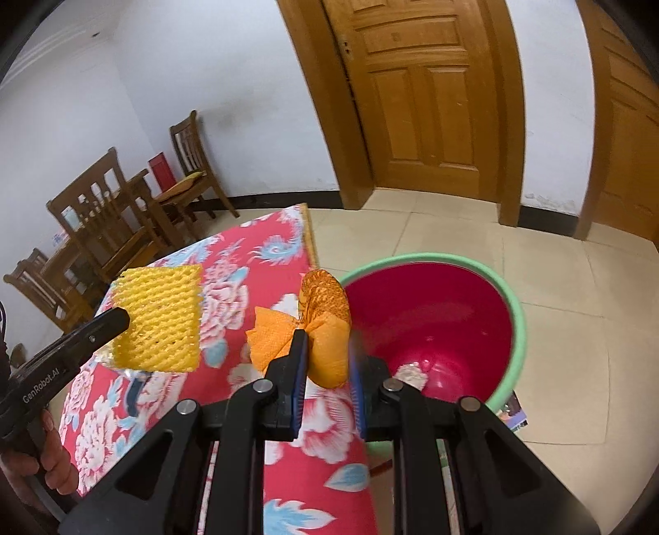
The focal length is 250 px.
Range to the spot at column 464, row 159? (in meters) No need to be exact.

Approximately 1.11 m.

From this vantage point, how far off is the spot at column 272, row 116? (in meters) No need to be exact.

Approximately 1.23 m.

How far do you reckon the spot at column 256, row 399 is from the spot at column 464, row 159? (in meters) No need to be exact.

Approximately 1.44 m.

